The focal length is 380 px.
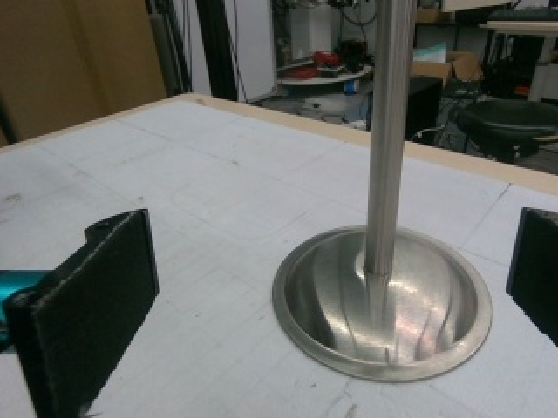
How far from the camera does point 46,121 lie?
166.2 centimetres

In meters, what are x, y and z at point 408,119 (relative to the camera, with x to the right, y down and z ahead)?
(0.603, -0.416, 1.733)

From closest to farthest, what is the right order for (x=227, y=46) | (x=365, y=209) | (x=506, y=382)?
(x=506, y=382) < (x=365, y=209) < (x=227, y=46)

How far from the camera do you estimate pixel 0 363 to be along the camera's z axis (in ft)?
0.778

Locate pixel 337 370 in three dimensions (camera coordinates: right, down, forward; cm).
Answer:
(3.3, 8.9, 20.8)

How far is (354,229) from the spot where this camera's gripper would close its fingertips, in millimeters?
209

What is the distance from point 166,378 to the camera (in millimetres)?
216

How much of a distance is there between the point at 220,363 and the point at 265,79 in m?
2.655

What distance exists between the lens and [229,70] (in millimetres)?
1468

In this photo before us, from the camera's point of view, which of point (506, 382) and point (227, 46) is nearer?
point (506, 382)

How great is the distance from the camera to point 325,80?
9.451 ft

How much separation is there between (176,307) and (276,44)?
2946 mm

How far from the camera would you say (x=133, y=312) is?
8.2 cm

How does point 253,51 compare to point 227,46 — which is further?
point 253,51

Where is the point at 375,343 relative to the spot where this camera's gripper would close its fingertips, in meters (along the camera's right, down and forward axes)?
(0.043, 0.071, 0.102)

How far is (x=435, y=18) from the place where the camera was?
288.7cm

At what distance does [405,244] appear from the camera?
284 mm

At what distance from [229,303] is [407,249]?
13.5 cm

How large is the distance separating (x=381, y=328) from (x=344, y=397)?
4.7 centimetres

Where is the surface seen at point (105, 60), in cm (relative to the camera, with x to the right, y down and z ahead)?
(-79.8, -68.9, 176.5)

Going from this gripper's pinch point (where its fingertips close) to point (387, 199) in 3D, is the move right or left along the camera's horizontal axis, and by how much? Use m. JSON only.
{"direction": "right", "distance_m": 0.052}

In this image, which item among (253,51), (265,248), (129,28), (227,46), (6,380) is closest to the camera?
(6,380)

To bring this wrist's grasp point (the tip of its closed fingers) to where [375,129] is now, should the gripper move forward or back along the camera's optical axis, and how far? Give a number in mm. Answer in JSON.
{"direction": "forward", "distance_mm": 91}

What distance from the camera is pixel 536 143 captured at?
1.017 m

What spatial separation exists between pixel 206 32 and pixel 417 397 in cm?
145.4

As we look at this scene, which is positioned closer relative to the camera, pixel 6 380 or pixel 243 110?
pixel 6 380

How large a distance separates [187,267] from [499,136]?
103.3 cm
